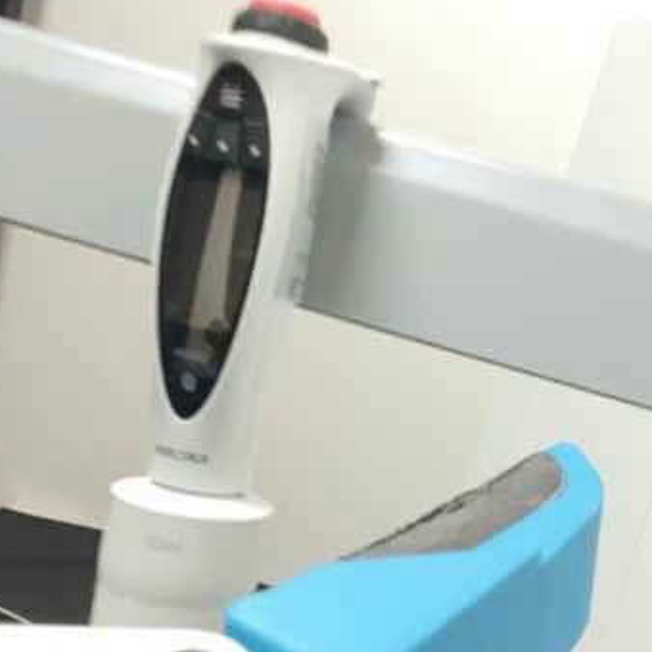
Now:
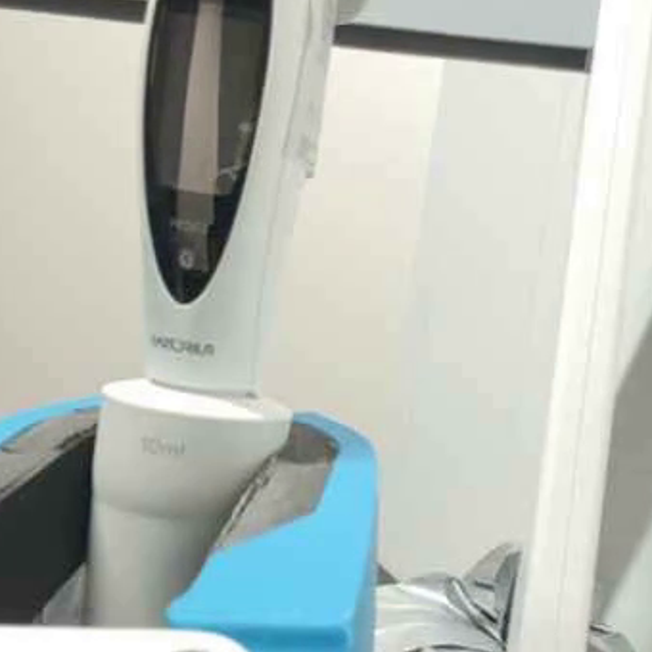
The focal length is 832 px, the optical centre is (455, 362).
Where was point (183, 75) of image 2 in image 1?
moved
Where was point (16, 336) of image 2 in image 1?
[56, 332]
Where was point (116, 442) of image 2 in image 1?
moved
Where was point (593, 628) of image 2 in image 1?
out of view
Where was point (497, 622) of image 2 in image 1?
out of view
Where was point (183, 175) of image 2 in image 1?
moved
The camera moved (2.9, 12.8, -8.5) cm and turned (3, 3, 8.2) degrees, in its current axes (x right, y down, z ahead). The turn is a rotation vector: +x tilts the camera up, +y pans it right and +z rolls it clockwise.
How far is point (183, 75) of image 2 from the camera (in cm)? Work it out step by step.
Same point in image 1: it moved, so can't triangulate
Depth by eye ≈ 10.8 cm
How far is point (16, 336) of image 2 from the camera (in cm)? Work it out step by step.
Same point in image 1: (56, 332)
Lens distortion: small
Without the rotation = (56, 332) rotated by (-3, -3, -8.2) degrees = (3, 437)
Disparity in y = 437 − 336 = 101 px
Pixels from centre = 437 − 362 = 75 px
Depth = (focal length × move down − pixels from centre × move ahead) ÷ disparity = (832 × 12.8 − 75 × (-8.5)) ÷ 101 = (10649.6 − (-637.5)) ÷ 101 = 11287.1 ÷ 101 = 111.8 cm
